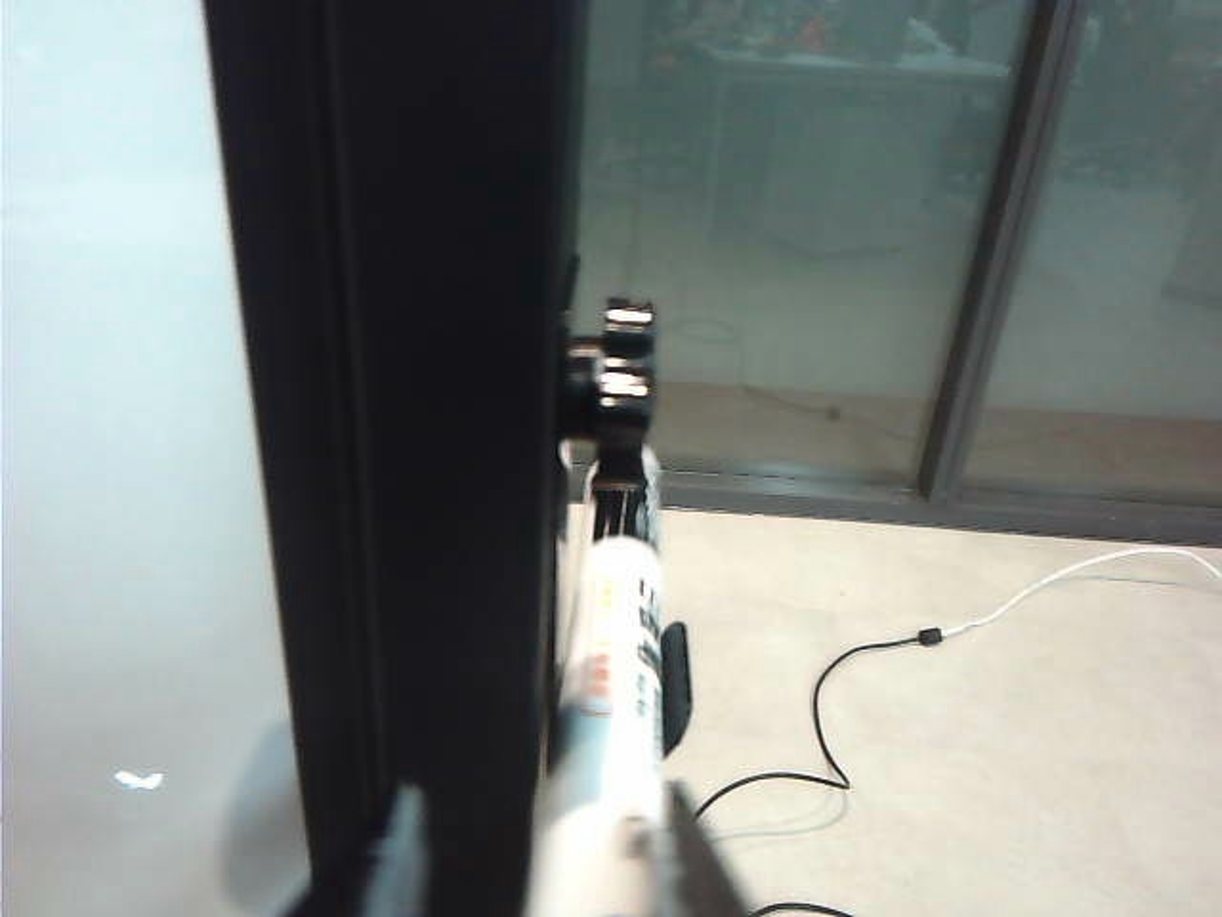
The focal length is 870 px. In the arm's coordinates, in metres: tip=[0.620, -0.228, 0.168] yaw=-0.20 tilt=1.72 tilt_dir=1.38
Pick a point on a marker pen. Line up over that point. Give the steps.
Marker pen: at (608, 650)
Spot straight below the gripper: (538, 848)
Gap right in the image: about 0.007 m
Gap up in the image: about 0.027 m
Image right, in the arm's axes = (cos(yaw), sin(yaw)) = (cos(-0.20), sin(-0.20)) = (0.980, -0.199)
Image up, in the arm's axes = (-sin(yaw), cos(yaw)) = (0.199, 0.980)
Move = gap right * image right + gap up * image up = 0.007 * (0.980, -0.199) + 0.027 * (0.199, 0.980) = (0.012, 0.025) m
Target = tip + move = (0.620, -0.228) + (0.012, 0.025) = (0.632, -0.203) m
Length of the move = sqrt(0.012^2 + 0.025^2) = 0.028 m
Lined up already (within 0.02 m)? 0.028 >= 0.02, so no
